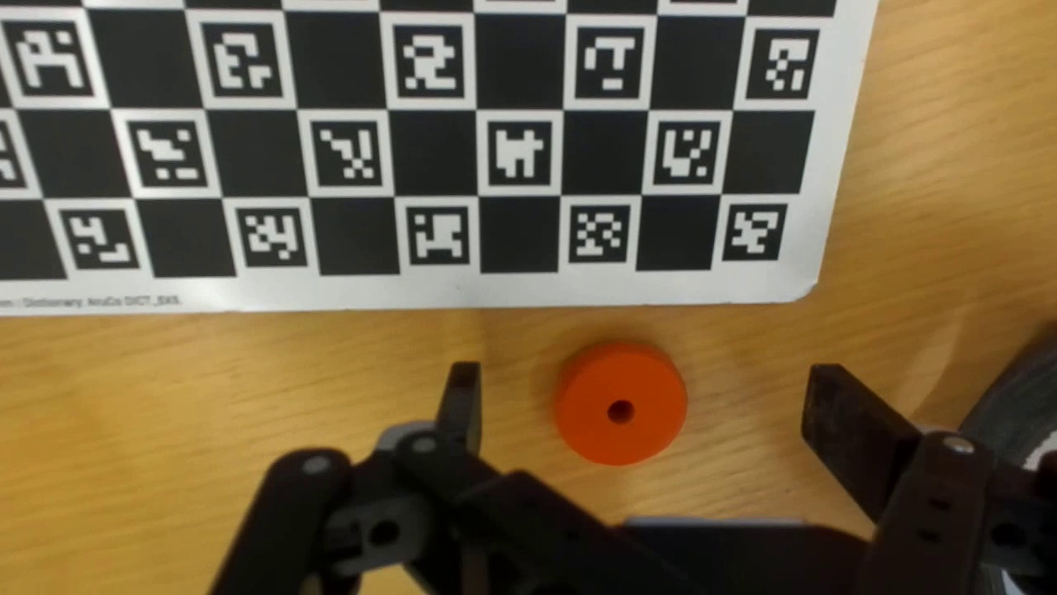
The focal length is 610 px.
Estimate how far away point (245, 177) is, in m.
0.141
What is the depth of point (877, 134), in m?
0.156
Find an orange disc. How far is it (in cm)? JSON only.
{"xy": [622, 391], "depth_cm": 16.5}
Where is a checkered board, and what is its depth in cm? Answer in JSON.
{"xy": [277, 154], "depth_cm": 13.9}
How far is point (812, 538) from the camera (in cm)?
9.3
